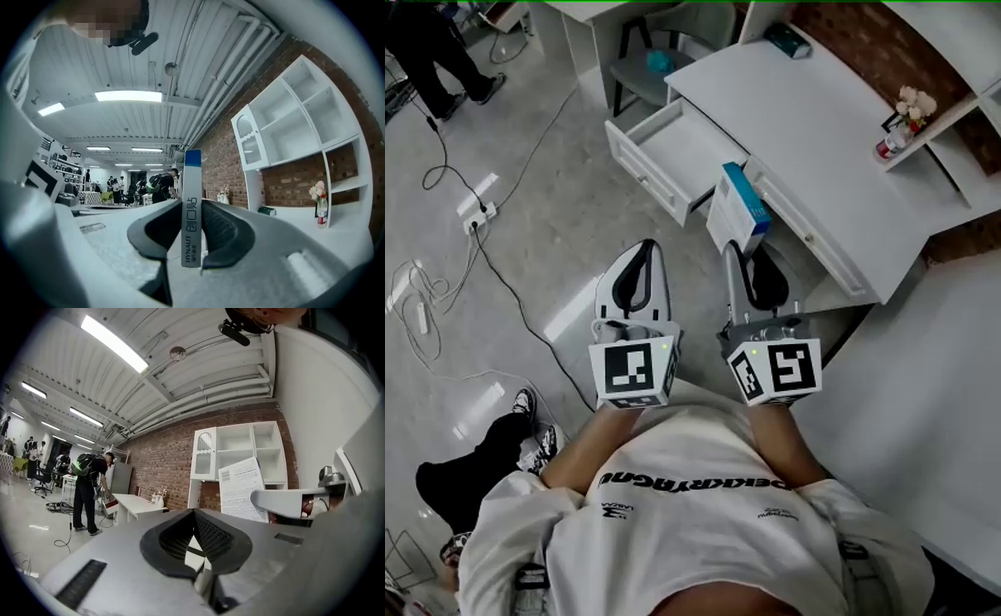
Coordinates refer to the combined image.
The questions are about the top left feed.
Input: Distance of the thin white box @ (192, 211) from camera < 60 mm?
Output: No
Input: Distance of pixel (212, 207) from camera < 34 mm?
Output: No
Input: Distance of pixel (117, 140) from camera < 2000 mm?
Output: No
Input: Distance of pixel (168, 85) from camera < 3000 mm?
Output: Yes
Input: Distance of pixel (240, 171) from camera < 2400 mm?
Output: Yes
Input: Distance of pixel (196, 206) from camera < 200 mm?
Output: Yes
